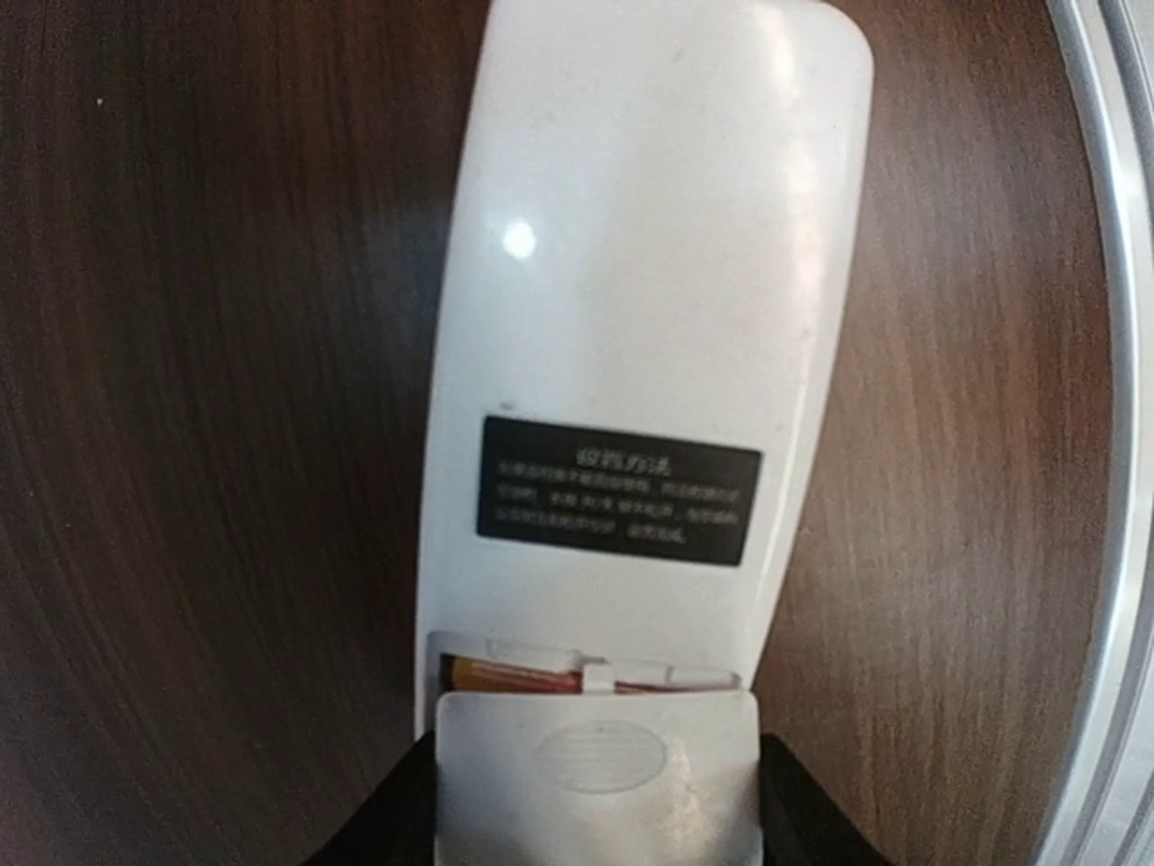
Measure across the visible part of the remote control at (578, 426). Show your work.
Physical span ≈ 5.2 cm
Edge pixels: (430, 406), (814, 458)
Apparent span = √((814 − 430)² + (458 − 406)²) = 388 px
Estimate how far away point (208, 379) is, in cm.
9.7
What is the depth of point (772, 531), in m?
0.081
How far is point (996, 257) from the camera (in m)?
0.087
